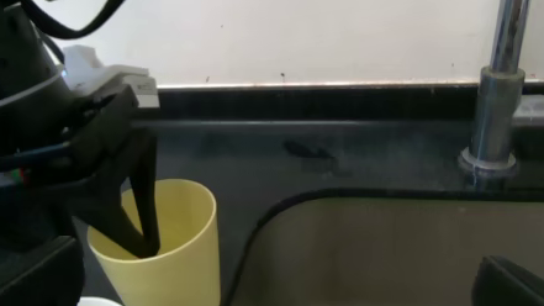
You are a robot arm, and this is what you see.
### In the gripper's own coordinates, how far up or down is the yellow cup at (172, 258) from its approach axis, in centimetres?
Down: 8.9 cm.

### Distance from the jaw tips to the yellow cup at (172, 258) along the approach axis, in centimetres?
8.6 cm.

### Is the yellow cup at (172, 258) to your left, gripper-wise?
Yep.

